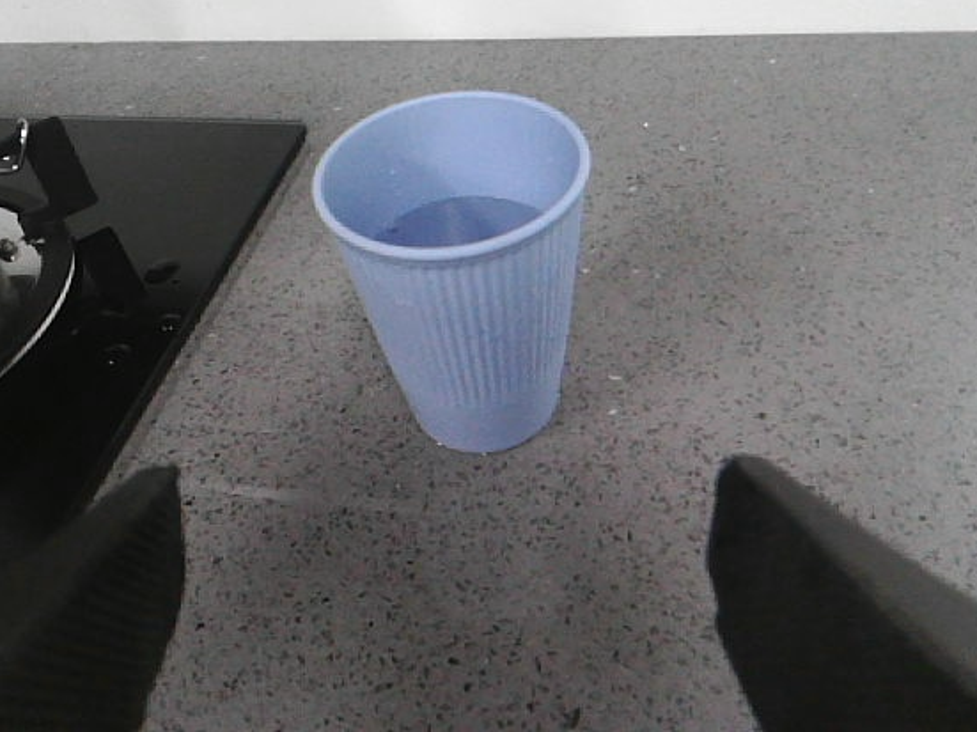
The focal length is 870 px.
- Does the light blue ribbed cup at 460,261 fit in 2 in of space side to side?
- No.
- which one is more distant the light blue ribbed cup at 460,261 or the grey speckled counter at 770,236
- The grey speckled counter, it's more distant.
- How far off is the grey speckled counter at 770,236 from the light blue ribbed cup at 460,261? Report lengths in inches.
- Somewhere around 8.0 in.
